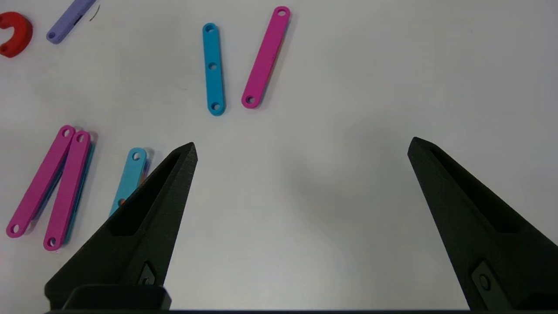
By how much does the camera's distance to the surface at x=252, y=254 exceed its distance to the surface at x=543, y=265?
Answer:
Approx. 8.0 inches
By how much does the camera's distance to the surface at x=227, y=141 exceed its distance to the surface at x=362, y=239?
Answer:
Approx. 1.6 inches
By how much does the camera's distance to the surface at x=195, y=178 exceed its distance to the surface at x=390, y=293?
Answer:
Approx. 2.0 inches
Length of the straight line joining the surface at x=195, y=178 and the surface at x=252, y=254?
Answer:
Approx. 3.9 inches
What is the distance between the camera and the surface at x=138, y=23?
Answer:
Approx. 14.1 inches
